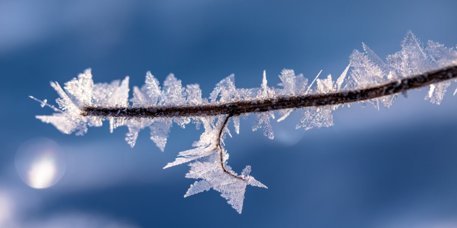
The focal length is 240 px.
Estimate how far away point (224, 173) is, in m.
0.05
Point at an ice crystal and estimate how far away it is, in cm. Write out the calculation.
Pixel: (221, 179)
Opposite edges: (189, 165), (266, 187)
Size in the image = sqrt((266 - 189)^2 + (187 - 165)^2) = 80 px
True size ≈ 1.5 cm
Distance = focal length * true size / size in the image = 240 * 1.5 / 80 = 4.5 cm
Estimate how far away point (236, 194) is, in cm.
4.6
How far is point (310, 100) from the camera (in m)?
0.04
